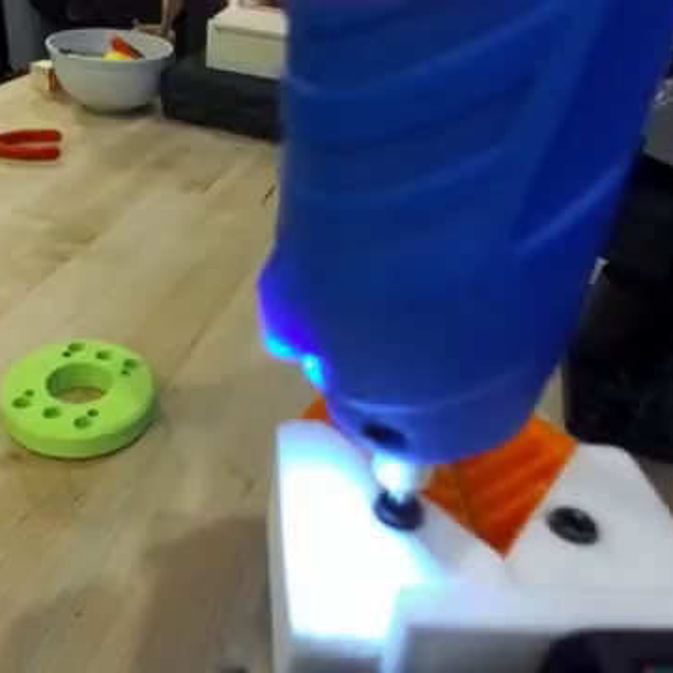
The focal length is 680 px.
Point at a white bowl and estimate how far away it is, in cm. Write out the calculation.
Position in the image: (111, 68)
Edges: (55, 70), (163, 70)
Size in the image = 163 - 55 = 108 px
Physical size ≈ 12.6 cm
Distance = focal length × physical size / size in the image = 680 × 12.6 / 108 = 79.3 cm
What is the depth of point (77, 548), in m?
0.329
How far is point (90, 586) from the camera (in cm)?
31.4
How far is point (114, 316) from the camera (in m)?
0.490
